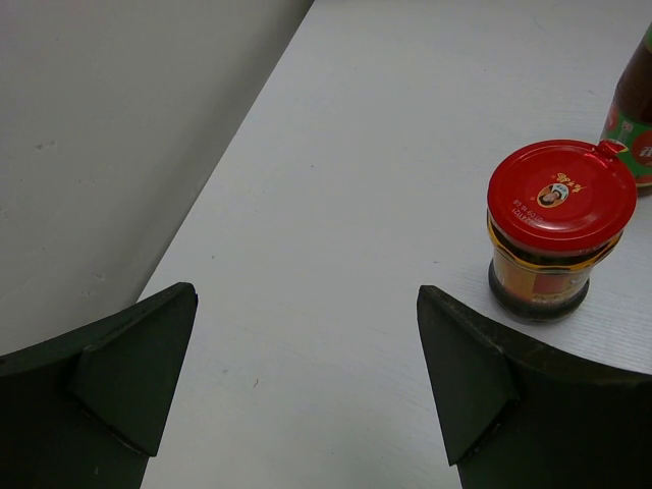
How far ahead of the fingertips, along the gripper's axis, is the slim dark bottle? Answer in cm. ~14.7 cm
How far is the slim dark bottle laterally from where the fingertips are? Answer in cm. right: 20.8 cm
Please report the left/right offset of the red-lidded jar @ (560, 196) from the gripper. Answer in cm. right: 12.5 cm
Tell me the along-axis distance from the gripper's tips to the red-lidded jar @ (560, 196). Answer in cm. ~6.4 cm
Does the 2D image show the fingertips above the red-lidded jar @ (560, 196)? no
